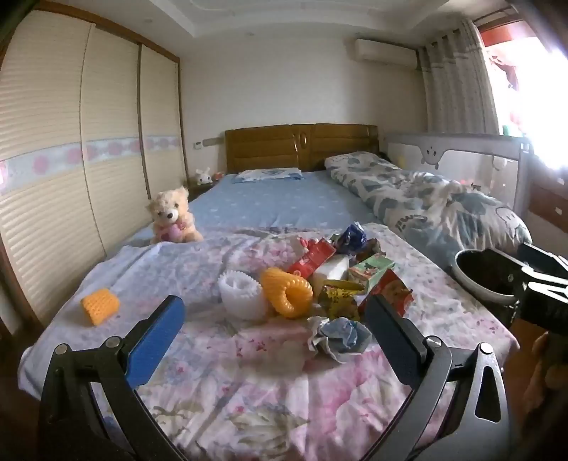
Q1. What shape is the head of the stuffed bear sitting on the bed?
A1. The stuffed bear's head is round, with two small rounded ears on top.

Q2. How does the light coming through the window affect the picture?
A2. The window is so bright that it is overexposed and washed out in the picture.

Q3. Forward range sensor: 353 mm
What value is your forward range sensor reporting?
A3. My forward range sensor is reporting 353 mm.

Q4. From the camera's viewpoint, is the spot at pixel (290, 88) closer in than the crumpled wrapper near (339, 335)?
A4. nope

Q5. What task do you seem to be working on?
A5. I seem to be picking up or sorting the small items piled on the bed.

